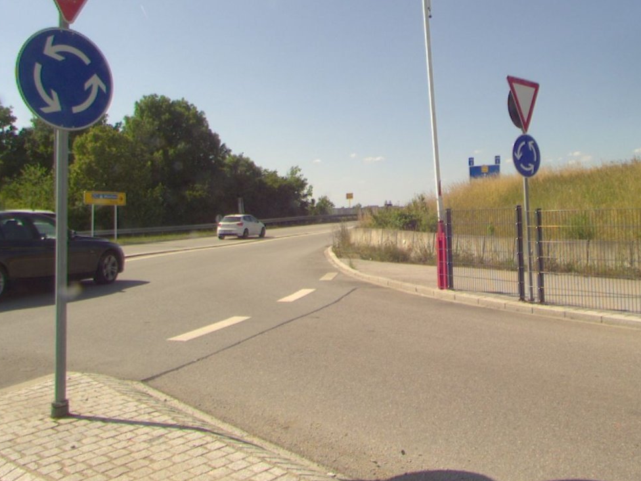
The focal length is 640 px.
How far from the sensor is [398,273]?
13900 millimetres

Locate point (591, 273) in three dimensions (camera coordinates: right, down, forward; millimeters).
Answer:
(5592, 674, 12855)

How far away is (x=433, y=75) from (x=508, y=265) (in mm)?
5829

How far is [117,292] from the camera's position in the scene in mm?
11779

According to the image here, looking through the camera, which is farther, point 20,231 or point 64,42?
point 20,231

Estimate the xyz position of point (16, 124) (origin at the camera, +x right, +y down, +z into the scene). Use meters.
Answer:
(-28.17, -10.56, 63.35)

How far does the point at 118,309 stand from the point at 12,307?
1.80m

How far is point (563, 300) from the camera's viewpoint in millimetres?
9544

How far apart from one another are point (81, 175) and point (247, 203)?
61.2ft

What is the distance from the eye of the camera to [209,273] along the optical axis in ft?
49.8

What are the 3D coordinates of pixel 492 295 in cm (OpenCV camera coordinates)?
(262, 80, 965)

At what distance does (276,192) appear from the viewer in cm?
6843

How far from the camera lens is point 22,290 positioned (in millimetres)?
12423

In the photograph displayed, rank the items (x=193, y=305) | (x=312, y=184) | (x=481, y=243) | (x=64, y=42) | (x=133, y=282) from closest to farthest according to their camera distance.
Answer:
(x=64, y=42) → (x=193, y=305) → (x=133, y=282) → (x=481, y=243) → (x=312, y=184)

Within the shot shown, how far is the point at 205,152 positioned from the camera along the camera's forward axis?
68372mm

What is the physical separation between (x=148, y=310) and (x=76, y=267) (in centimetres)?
357

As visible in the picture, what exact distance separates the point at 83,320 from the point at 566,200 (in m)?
15.0

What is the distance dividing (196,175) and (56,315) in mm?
59424

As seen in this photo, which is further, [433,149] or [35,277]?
[35,277]

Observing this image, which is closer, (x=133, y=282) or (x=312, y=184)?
(x=133, y=282)

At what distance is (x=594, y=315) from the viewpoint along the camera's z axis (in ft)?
25.3

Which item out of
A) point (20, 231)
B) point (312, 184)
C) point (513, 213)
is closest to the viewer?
point (20, 231)

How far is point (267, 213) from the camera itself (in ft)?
223
